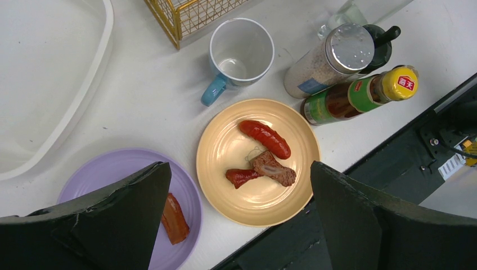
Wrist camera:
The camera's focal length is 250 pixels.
Is the pixel column number of the purple plate located at [120, 162] lower than that of the image's centre column?
Yes
Want the purple plate located at [120, 162] farther from the image centre? Push it from which side, left or right?
Right
